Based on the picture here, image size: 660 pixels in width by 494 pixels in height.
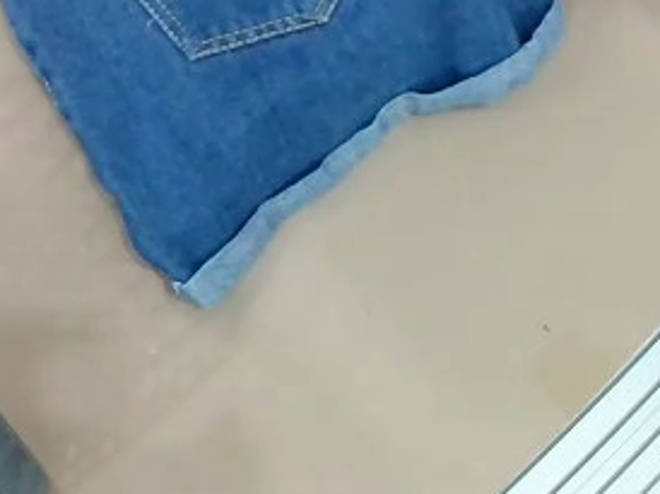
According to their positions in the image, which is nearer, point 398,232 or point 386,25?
point 386,25

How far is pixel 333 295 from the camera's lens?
46.7 cm

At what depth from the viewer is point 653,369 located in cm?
65.4

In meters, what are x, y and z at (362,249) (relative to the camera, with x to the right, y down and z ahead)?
(0.018, 0.001, 0.470)

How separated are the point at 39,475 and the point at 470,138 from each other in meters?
0.297

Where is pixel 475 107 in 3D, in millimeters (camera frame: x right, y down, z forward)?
(82, -79, 482)

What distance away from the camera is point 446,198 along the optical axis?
18.88 inches

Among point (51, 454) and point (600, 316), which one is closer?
point (51, 454)

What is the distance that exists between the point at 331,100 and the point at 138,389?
18.0cm

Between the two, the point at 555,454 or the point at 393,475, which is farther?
the point at 555,454

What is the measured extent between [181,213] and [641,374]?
1.355 ft

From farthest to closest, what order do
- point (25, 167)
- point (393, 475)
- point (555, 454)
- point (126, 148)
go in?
point (555, 454) → point (393, 475) → point (25, 167) → point (126, 148)

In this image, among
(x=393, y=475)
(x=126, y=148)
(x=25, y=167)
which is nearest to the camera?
(x=126, y=148)

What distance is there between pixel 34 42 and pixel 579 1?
31.3 cm

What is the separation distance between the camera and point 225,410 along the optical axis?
1.491ft

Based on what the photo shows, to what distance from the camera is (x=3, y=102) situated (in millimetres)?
437

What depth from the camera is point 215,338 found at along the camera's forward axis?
0.454 metres

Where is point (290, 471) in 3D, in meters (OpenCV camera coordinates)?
(-0.021, 0.121, 0.460)

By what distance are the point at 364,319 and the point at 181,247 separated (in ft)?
0.368

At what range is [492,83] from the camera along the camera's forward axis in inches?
17.97

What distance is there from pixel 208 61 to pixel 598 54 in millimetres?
236

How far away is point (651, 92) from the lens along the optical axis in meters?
0.505

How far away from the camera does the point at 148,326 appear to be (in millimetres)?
448
